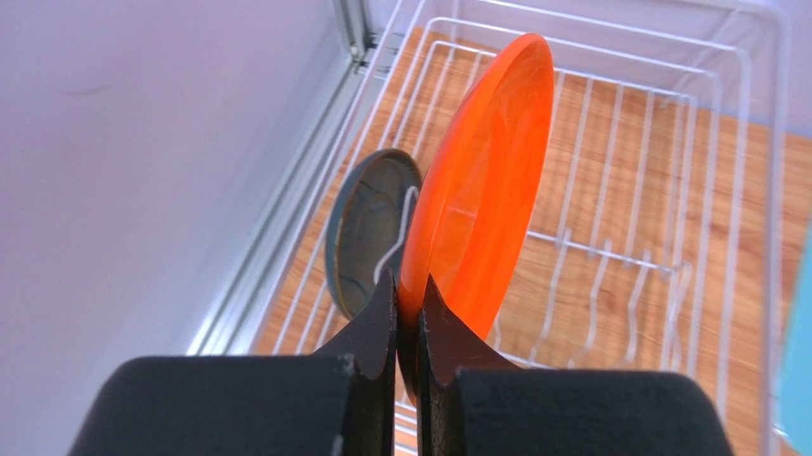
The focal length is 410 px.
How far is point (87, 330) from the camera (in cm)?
28.8
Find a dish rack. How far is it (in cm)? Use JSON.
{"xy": [644, 292], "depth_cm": 37.1}
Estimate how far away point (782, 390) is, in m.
0.339
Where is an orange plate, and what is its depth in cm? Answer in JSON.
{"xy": [480, 185], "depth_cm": 20.0}
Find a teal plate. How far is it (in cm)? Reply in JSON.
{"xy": [368, 220], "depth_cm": 31.4}
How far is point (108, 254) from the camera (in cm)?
28.5
